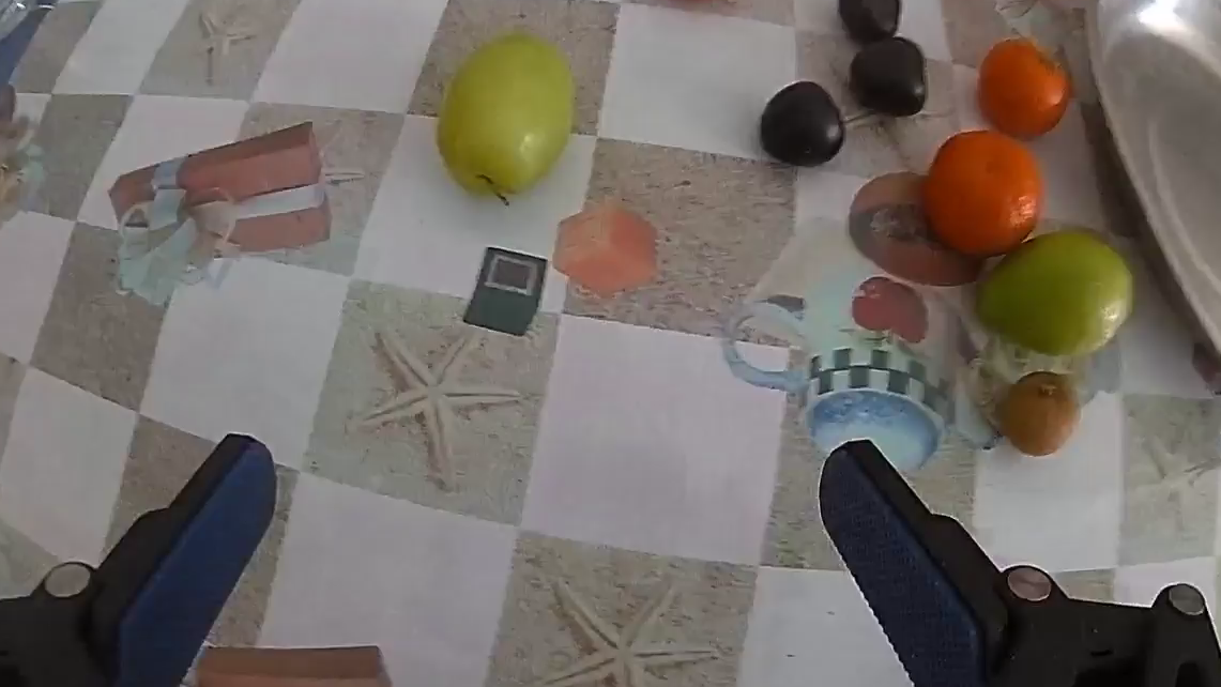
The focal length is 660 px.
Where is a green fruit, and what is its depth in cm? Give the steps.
Position in the image: (504, 124)
Edges: (445, 94), (568, 135)
Size in pixels = sqrt((568 - 445)^2 + (135 - 94)^2) = 130 px
Real size ≈ 3.8 cm
Depth = focal length * real size / size in pixels = 660 * 3.8 / 130 = 19.3 cm
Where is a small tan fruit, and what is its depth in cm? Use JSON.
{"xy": [1039, 409], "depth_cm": 14.6}
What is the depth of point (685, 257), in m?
0.194
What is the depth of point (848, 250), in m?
0.190
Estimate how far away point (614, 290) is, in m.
0.192
